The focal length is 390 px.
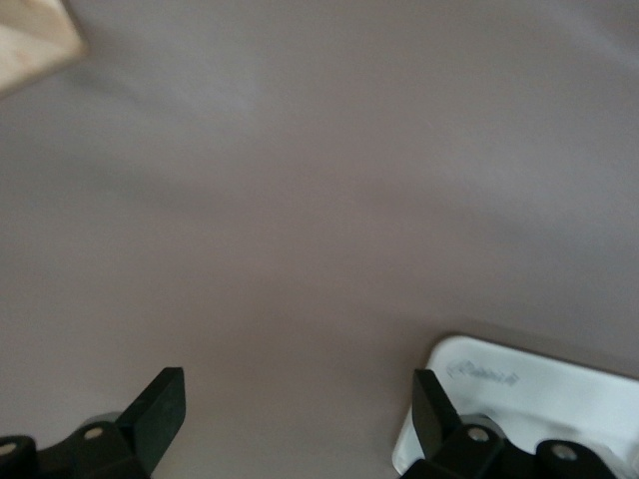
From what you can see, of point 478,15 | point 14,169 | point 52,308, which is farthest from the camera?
point 52,308

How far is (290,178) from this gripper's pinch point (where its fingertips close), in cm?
30.5

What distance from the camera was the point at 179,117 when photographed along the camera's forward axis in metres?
0.424

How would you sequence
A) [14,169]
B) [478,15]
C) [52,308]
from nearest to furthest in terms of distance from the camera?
[478,15]
[14,169]
[52,308]

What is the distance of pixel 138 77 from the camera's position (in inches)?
16.35

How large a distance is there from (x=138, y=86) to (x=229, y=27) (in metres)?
0.118

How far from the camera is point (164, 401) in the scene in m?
0.132

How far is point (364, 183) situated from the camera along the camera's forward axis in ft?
1.425

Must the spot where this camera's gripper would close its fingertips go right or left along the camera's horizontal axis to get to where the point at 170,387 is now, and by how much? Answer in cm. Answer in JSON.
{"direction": "left", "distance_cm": 4.4}

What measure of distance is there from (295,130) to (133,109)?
0.591ft

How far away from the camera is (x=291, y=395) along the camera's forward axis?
1.652ft

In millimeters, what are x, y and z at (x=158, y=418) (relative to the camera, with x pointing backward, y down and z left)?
(-128, 58, 55)

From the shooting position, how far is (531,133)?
0.415m

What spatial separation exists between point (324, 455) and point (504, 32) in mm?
553

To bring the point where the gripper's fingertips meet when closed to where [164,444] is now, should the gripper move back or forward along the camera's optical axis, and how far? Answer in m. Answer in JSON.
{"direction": "back", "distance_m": 0.031}

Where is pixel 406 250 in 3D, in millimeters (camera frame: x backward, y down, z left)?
(-452, 8, -98)

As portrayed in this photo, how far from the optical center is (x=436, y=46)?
39.8cm

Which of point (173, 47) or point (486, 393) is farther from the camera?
point (486, 393)

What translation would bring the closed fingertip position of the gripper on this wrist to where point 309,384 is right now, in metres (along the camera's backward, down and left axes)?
(-0.334, 0.120, 0.007)

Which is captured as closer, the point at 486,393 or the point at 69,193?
the point at 69,193

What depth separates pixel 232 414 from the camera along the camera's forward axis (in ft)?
1.684

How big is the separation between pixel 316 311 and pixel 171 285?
0.590 ft

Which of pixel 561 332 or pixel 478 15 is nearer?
pixel 478 15

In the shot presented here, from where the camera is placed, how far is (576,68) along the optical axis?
39.8 cm

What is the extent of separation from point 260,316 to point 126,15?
0.361 meters

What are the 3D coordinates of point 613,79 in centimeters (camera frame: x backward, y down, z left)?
(-40.0, -17.1, -30.3)

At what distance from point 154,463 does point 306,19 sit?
407mm
